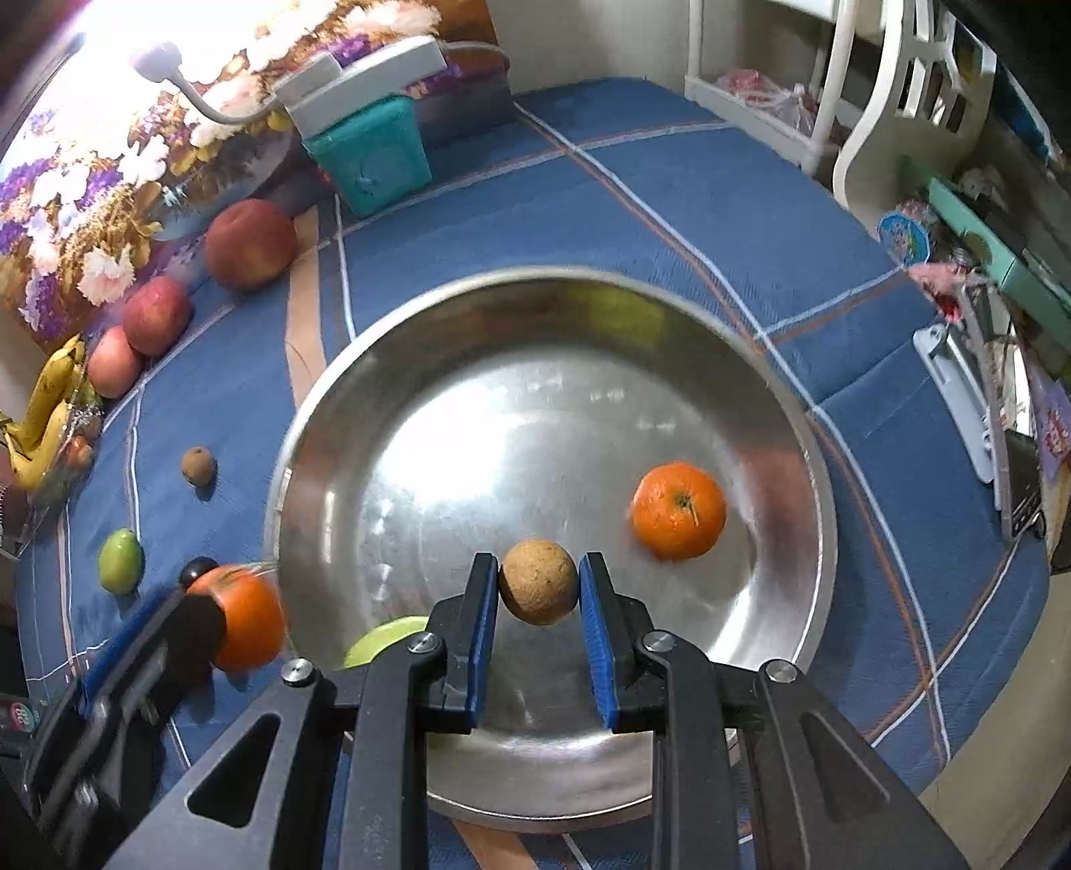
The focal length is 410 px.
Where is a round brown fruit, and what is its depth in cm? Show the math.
Position in the image: (537, 575)
Edges: (538, 540), (538, 625)
Span in pixels = 625 - 540 = 85 px
Real span: about 2.6 cm
Distance = focal length * real span / span in pixels = 410 * 2.6 / 85 = 12.5 cm
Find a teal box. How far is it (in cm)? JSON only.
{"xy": [373, 155], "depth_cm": 21.9}
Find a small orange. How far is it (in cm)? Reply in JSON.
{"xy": [678, 508], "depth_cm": 13.8}
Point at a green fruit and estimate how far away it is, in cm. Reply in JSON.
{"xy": [392, 626], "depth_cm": 13.5}
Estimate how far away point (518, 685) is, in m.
0.151
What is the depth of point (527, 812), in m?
0.107
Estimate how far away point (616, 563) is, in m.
0.163
